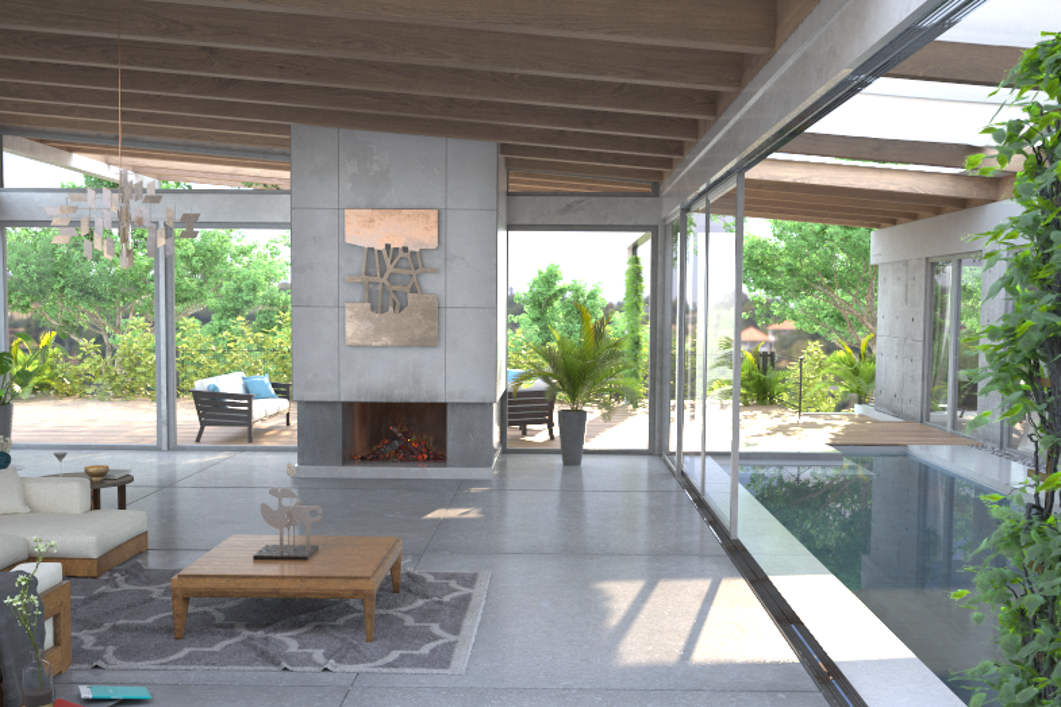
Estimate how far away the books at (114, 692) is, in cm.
525.7
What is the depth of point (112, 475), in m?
9.025
